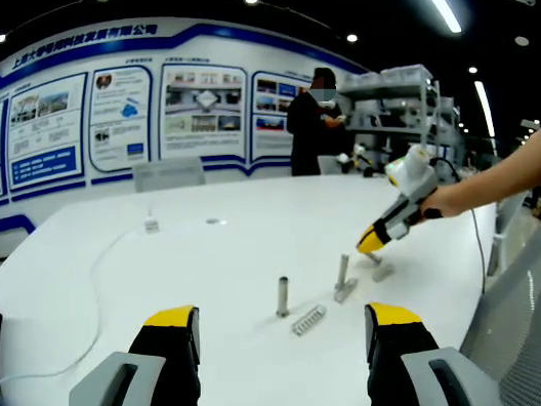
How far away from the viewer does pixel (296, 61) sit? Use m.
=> about 2.43 m
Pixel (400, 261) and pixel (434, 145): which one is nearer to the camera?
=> pixel (400, 261)
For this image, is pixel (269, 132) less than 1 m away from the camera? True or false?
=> false
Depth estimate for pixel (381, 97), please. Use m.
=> about 2.57 m
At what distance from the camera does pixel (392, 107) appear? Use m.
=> about 3.18 m
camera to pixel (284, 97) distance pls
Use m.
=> about 2.49 m
